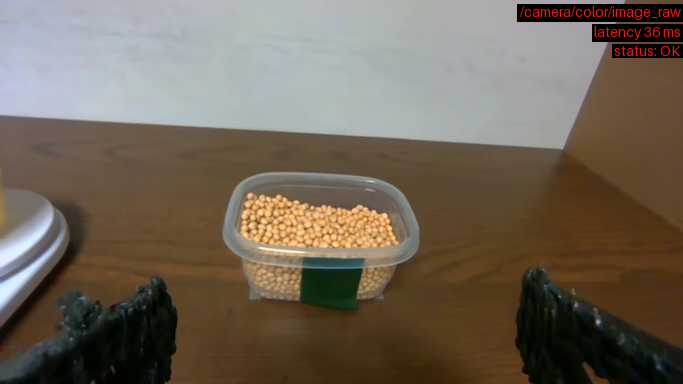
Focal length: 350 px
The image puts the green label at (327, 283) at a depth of 275 mm.
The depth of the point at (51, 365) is 61 mm.
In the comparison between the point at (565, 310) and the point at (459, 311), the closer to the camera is the point at (565, 310).
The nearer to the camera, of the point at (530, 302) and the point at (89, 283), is the point at (530, 302).
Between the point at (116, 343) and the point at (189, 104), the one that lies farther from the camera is the point at (189, 104).
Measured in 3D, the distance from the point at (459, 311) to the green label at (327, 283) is 128 mm.
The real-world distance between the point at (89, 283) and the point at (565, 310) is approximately 349 mm.
